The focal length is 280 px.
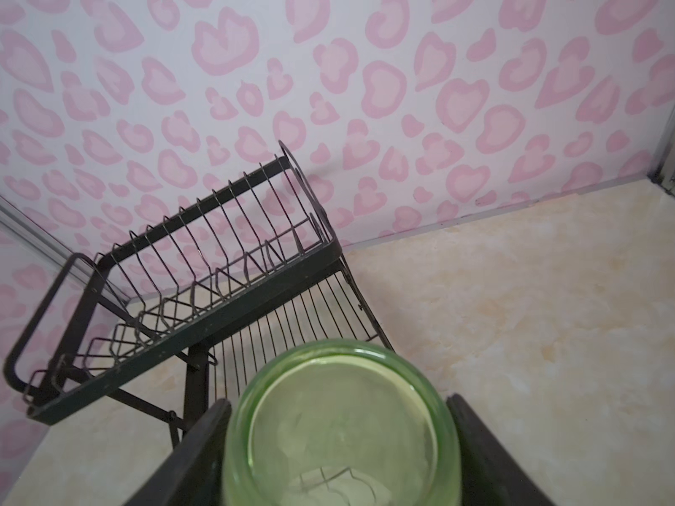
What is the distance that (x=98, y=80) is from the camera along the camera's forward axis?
432 mm

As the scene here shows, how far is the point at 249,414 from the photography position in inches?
3.27

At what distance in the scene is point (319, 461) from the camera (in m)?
0.082

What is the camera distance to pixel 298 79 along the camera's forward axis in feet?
1.386

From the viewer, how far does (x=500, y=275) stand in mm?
431

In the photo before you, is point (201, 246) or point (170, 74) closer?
point (170, 74)

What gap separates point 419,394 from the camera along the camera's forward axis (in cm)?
9.0

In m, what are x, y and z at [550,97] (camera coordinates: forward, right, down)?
(0.418, 0.310, -0.211)

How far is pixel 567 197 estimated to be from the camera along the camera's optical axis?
49.1cm

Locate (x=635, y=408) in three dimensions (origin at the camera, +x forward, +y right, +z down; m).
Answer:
(0.287, 0.299, 0.146)

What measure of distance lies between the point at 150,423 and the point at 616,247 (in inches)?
29.93

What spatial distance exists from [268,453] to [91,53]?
57.6 centimetres

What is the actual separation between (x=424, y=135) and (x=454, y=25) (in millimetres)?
135

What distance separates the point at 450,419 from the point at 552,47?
1.608 ft

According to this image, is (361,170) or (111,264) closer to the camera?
(111,264)

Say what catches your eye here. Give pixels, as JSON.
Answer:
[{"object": "held cup", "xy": [343, 421]}]

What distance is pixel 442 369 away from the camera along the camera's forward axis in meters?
0.372

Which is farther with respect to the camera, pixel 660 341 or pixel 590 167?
pixel 590 167
